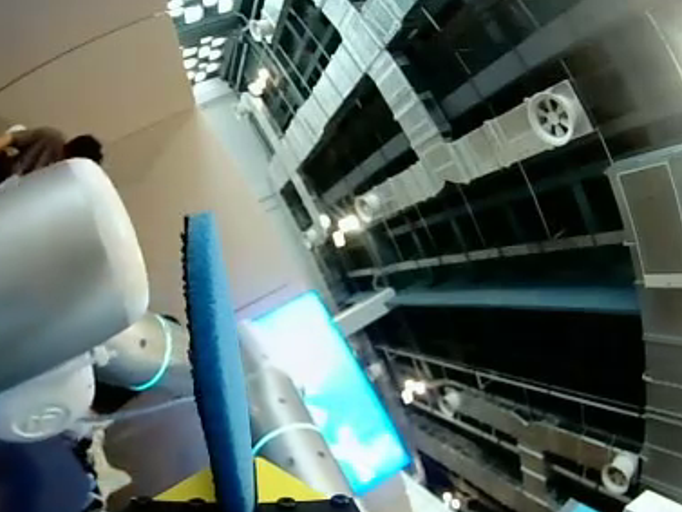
[INFO] the point at (189, 76) camera range: 2.2 metres.
[INFO] estimated depth of the point at (221, 104): 8.6 metres.
[INFO] the point at (458, 444) or the point at (496, 154) farther away: The point at (458, 444).
[INFO] the point at (512, 453) depth estimate: 6.4 metres.
[INFO] the point at (189, 76) ↔ the point at (496, 154) distance: 3.7 metres.
[INFO] closer to viewer the point at (317, 333) vs the point at (485, 422): The point at (317, 333).
[INFO] est. distance the point at (458, 444) to the point at (512, 453): 1.4 metres.
[INFO] true distance the point at (317, 333) to the point at (221, 104): 8.3 metres.
